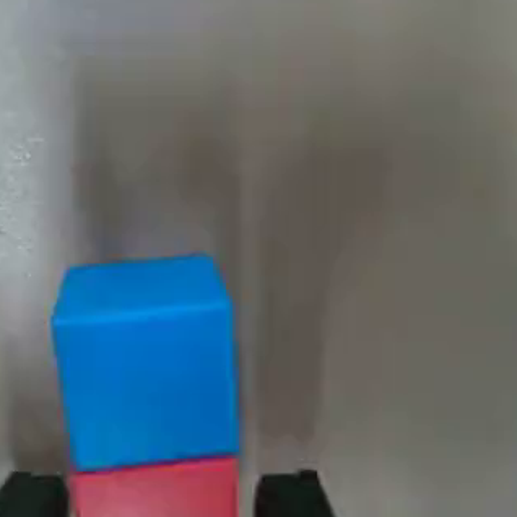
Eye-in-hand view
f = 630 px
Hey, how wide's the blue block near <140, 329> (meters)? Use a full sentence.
Edge to edge, the blue block near <140, 329> spans 0.034 meters.

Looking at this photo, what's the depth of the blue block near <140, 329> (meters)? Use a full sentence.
From the viewpoint of this photo, the blue block near <140, 329> is 0.121 meters away.

